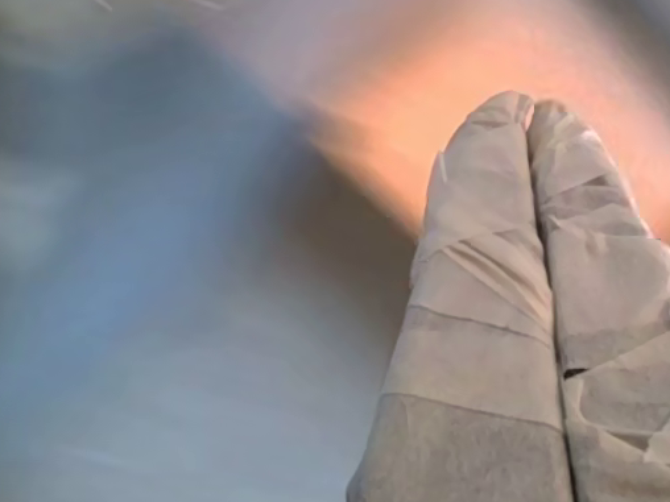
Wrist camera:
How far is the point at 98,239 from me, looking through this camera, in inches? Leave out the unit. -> 30.0
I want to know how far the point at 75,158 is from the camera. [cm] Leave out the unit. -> 63.2
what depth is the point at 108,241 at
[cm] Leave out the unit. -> 78.5
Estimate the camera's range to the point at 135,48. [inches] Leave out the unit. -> 24.0
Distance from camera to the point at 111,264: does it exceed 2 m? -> No
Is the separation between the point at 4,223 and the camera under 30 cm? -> No
